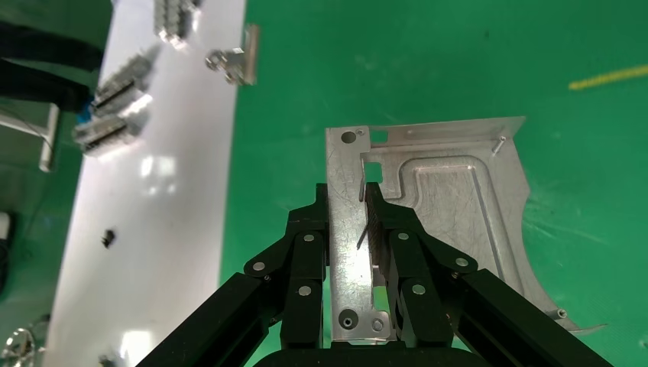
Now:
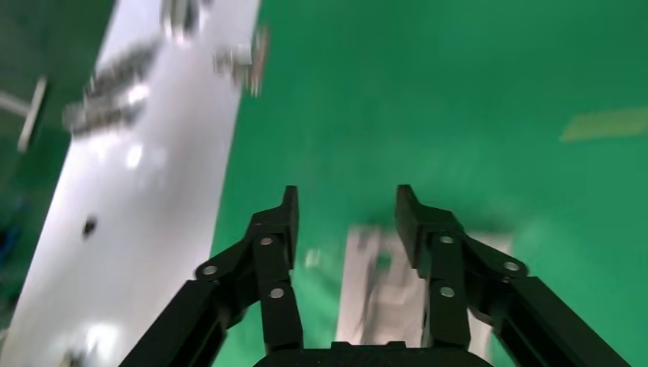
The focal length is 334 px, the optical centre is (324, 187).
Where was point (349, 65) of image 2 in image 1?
[344, 47]
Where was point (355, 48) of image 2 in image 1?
[348, 29]
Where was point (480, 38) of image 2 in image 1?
out of view
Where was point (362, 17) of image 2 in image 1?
out of view
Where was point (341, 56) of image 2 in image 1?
[334, 39]
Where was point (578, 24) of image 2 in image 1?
out of view
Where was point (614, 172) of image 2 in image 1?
out of view
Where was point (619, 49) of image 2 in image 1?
out of view
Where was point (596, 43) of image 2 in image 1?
out of view
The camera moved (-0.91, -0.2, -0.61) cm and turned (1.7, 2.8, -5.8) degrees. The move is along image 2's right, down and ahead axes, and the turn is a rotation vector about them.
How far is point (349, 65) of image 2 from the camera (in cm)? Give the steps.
In image 1: (344, 47)
Lens distortion: small
Without the rotation = (344, 47) rotated by (-1.7, -2.8, 5.8) degrees = (341, 61)
Parallax in x = 341 - 349 = -8 px, too small to triangulate
Depth ≈ 34.6 cm
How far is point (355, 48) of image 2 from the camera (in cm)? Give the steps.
In image 1: (348, 29)
Lens distortion: small
Without the rotation = (348, 29) rotated by (-1.7, -2.8, 5.8) degrees = (347, 44)
Parallax in x = 347 - 355 = -8 px, too small to triangulate
Depth ≈ 35.0 cm
